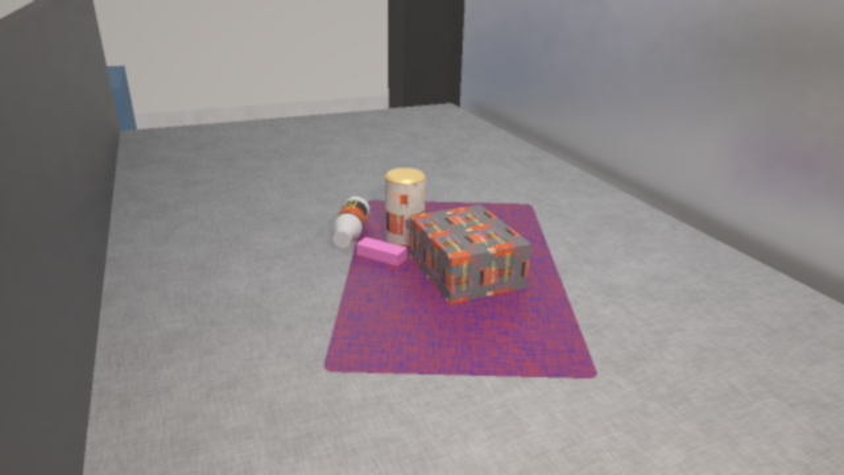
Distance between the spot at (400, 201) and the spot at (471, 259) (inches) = 8
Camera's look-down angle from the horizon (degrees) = 26
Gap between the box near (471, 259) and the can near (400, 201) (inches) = 1
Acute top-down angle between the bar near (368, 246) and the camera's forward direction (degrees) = 62
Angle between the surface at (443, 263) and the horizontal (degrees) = 90
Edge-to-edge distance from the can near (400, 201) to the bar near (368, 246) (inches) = 1
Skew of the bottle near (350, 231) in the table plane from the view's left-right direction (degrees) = 85
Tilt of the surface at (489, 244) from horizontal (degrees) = 2
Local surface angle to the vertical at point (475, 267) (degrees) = 0
